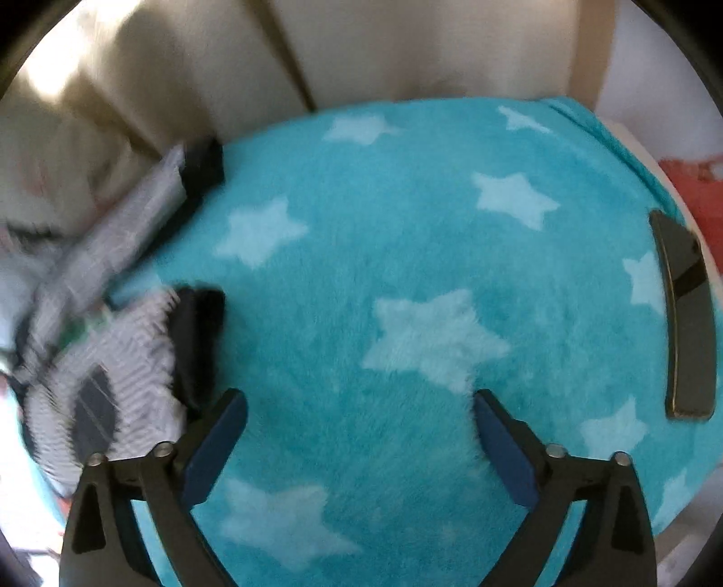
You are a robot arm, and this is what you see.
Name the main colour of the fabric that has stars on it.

Turquoise blue

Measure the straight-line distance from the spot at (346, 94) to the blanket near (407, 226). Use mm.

176

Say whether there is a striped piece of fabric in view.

Yes, there is

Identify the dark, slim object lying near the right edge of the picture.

A smartphone

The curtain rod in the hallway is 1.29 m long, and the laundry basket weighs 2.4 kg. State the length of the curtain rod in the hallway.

1.29 m

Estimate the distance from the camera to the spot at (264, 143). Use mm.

190

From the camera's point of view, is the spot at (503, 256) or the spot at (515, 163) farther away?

spot at (515, 163)

